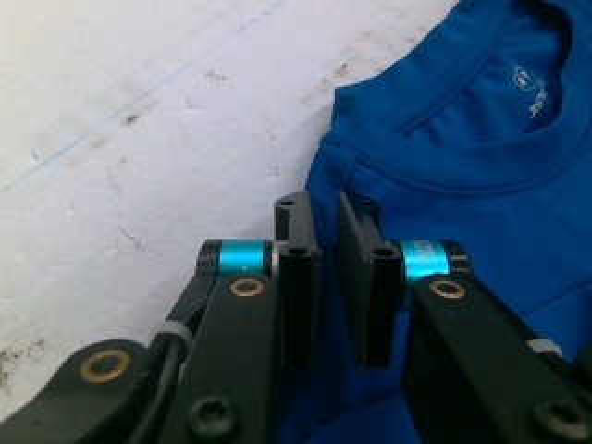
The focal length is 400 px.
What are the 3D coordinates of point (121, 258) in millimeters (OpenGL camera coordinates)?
(-47, -10, -108)

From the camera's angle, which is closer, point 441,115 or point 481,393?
point 481,393

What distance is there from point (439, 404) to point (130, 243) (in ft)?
0.28

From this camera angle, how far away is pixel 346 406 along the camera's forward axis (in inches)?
3.42

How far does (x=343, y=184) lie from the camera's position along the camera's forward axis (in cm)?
10.1

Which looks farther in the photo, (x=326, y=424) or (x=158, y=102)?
(x=158, y=102)

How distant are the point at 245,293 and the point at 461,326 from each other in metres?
0.04

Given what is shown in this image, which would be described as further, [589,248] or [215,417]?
[589,248]

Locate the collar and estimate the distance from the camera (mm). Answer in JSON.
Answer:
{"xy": [494, 161], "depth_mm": 130}

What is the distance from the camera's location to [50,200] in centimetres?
11.2

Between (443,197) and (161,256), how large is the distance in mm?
84

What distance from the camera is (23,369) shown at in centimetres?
9.3

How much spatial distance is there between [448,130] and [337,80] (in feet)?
0.14

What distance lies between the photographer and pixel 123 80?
133mm

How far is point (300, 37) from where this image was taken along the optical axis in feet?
0.50

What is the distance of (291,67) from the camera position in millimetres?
145

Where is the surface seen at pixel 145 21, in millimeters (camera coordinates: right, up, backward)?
(-56, 74, -146)

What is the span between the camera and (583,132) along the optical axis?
145 millimetres
